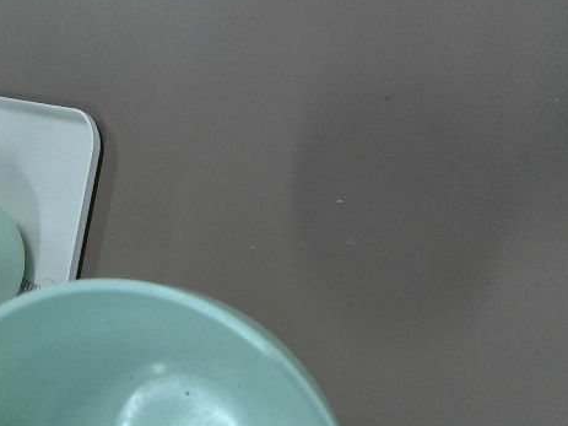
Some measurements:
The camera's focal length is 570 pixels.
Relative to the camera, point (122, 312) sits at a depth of 179 mm.
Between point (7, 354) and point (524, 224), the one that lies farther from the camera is point (524, 224).
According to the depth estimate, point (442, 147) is 330 mm from the camera.
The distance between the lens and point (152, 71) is 479 mm.
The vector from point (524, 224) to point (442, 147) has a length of 64 mm.
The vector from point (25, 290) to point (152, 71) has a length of 250 mm.
